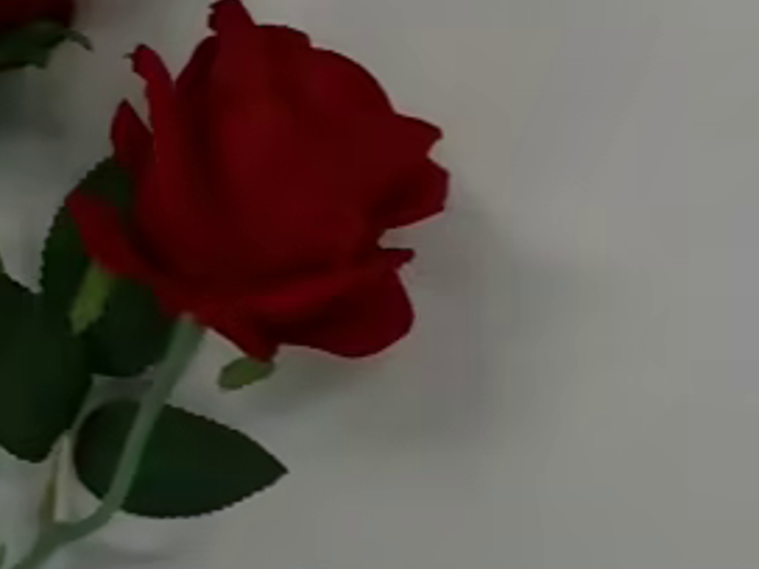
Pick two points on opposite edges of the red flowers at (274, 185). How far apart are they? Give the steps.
Real size ≈ 6.2 cm
Endpoints: (196, 326), (344, 60)
Size in the image = √((344 − 196)² + (326 − 60)²) = 304 px
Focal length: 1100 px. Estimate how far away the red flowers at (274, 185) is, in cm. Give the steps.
Distance = focal length × real size / size in the image = 1100 × 6.2 / 304 = 22.4 cm
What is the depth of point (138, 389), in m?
0.30
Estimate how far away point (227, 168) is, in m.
0.22
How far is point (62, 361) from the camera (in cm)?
28.5
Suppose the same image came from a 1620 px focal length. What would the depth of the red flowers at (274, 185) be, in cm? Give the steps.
Distance = focal length × real size / size in the image = 1620 × 6.2 / 304 = 33.0 cm
